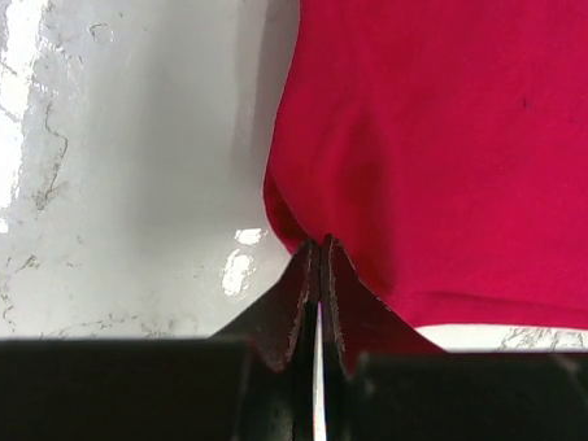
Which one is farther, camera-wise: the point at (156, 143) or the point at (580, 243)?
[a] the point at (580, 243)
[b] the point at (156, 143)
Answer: [a]
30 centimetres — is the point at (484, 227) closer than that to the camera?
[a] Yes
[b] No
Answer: [a]
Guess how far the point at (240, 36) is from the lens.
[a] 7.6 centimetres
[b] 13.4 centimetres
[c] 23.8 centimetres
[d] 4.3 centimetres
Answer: [b]
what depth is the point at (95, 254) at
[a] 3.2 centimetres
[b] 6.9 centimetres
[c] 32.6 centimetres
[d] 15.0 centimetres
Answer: [d]
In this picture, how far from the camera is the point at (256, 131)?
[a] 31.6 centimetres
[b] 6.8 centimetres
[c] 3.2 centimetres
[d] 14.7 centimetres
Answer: [d]
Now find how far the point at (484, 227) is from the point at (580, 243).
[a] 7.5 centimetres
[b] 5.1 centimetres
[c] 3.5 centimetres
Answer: [b]
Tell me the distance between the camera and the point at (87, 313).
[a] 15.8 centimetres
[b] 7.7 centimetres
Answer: [a]
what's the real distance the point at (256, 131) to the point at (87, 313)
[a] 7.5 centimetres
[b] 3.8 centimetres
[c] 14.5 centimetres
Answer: [a]
